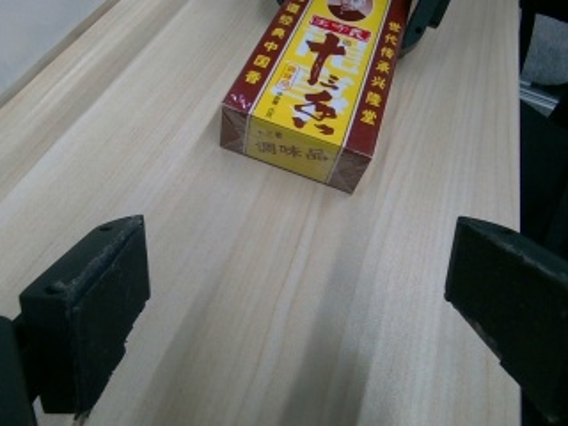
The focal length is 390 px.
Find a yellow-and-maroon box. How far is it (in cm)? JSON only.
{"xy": [304, 102], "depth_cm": 14.9}
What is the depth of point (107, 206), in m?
0.142
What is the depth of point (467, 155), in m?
0.179
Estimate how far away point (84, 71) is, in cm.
17.4
